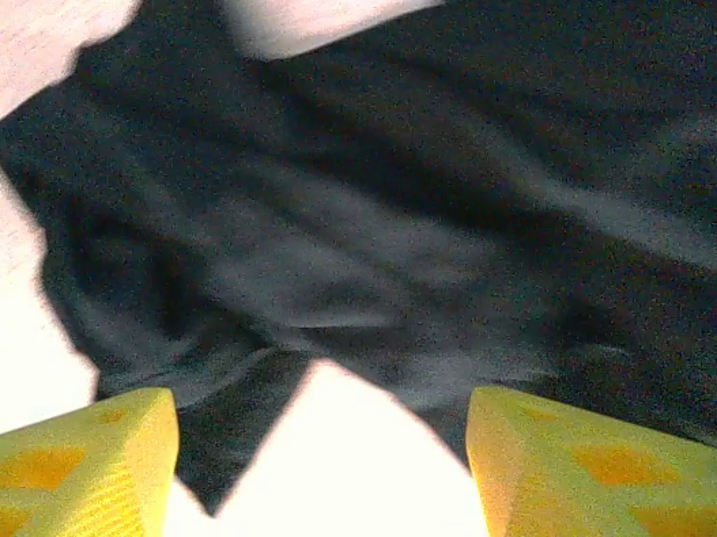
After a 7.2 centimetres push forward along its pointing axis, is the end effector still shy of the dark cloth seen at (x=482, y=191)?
yes
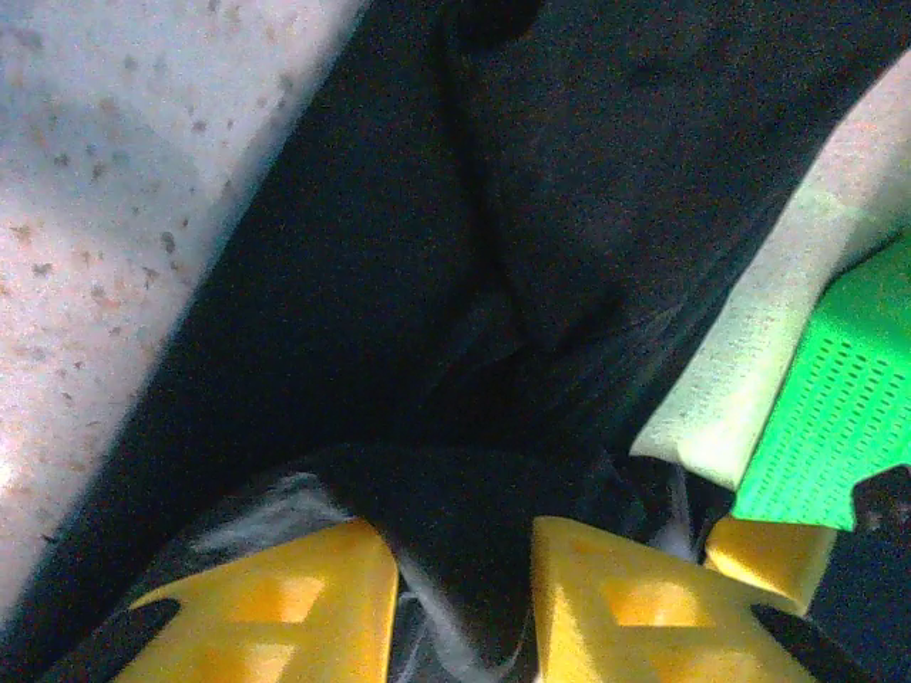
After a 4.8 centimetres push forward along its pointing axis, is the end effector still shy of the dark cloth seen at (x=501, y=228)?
yes
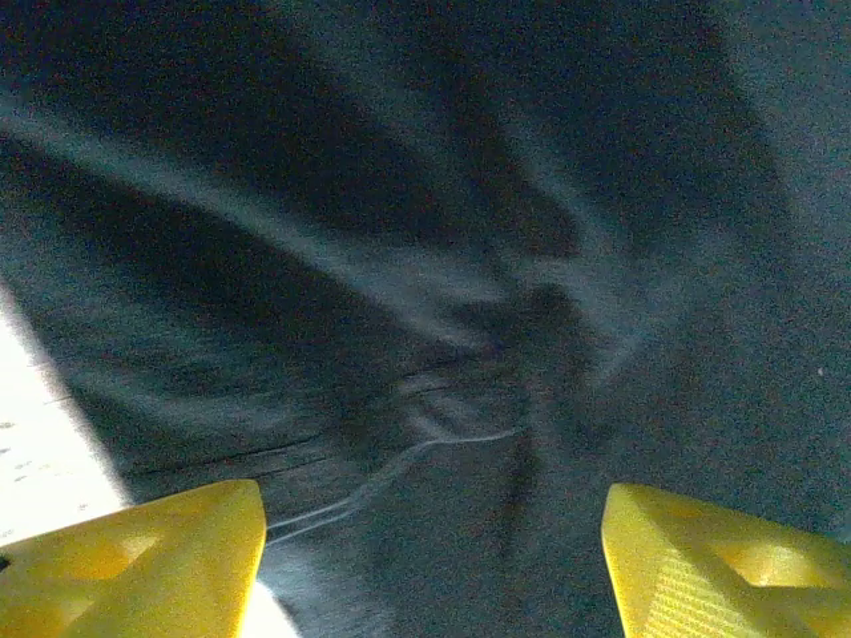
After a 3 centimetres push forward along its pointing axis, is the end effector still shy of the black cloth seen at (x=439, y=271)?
yes
